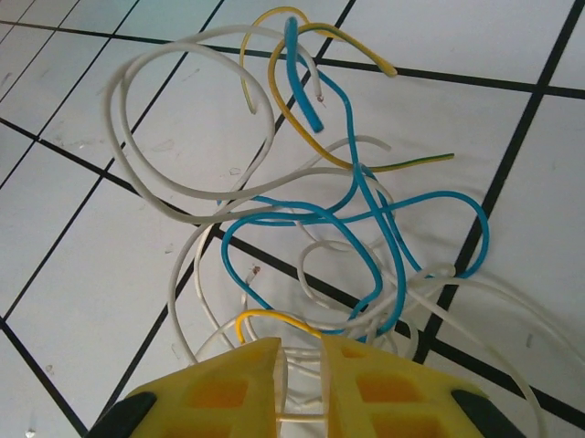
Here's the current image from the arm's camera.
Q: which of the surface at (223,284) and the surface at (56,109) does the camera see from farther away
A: the surface at (56,109)
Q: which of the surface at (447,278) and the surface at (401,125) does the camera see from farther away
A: the surface at (401,125)
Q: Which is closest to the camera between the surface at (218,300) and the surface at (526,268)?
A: the surface at (526,268)
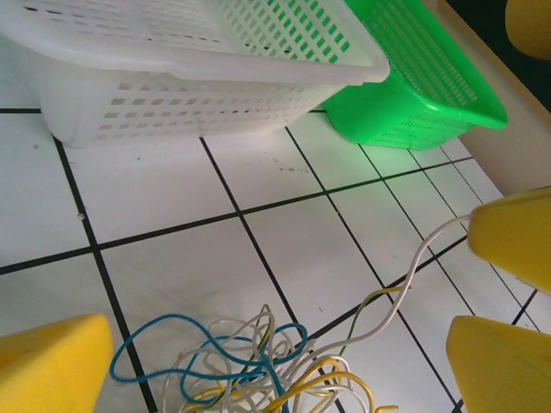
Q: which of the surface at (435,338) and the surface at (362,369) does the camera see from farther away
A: the surface at (435,338)
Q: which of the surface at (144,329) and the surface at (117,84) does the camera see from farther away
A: the surface at (144,329)
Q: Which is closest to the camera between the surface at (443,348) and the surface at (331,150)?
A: the surface at (443,348)
